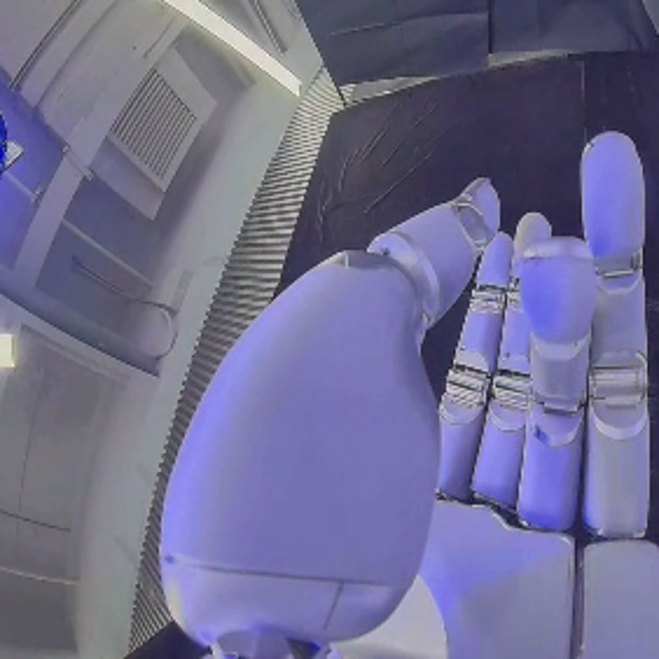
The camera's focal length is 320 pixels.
Find the distance between the spot at pixel (363, 45) and the camera. Reply in plain English.
Answer: Around 1.09 metres.
Q: distance between the spot at pixel (363, 45) and the spot at pixel (377, 99)? Reply in plain English.
Answer: Roughly 0.20 metres.
Say the depth of the spot at pixel (244, 113). Reply in plain English.
Answer: About 2.05 metres from the camera.
How far off is the spot at pixel (419, 122) from whoever took this picture? Reply in plain English.
Answer: Around 1.02 metres.
What's the length of the vector from the spot at pixel (209, 323) to the spot at pixel (552, 136)? Reply in plain English.
Answer: The distance is about 1.51 metres.
Looking at this photo, what's the depth of the spot at pixel (209, 323)? Reply in plain English.
Answer: It's 1.49 metres away.
depth of the spot at pixel (174, 382)
Reply in plain English.
Answer: Depth: 1.50 metres.
Range to the spot at pixel (377, 99)? Reply in plain English.
Answer: It's 1.22 metres away.
